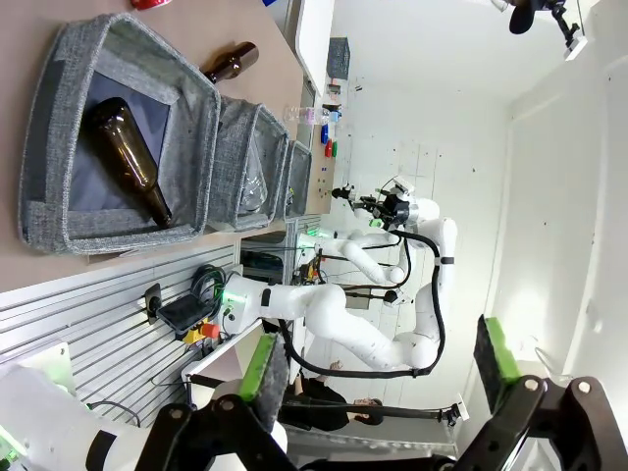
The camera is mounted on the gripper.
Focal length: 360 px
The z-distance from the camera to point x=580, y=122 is 173.0 centimeters.
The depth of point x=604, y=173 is 150.3 centimeters.
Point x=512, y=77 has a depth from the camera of 241.0 centimeters.
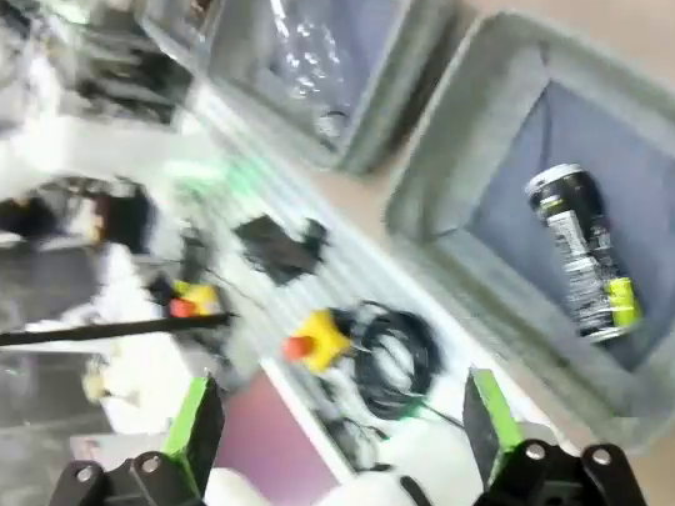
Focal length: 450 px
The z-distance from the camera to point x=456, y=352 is 58.8 centimeters.
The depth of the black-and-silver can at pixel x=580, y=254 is 30.1 centimeters.
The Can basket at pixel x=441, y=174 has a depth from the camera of 40.4 centimeters.
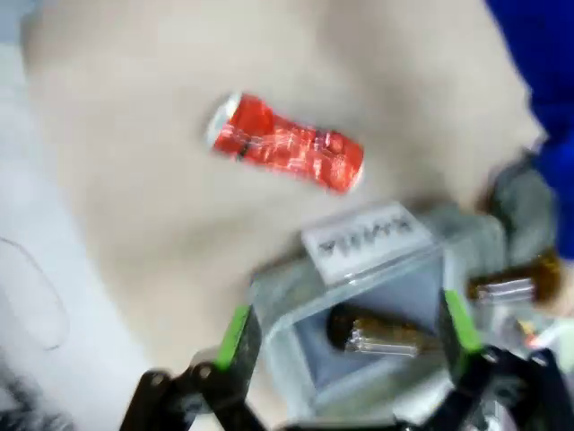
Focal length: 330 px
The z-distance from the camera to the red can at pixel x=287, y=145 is 25.7 centimeters.
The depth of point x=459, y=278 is 39.0 centimeters.
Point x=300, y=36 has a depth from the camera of 27.2 centimeters.
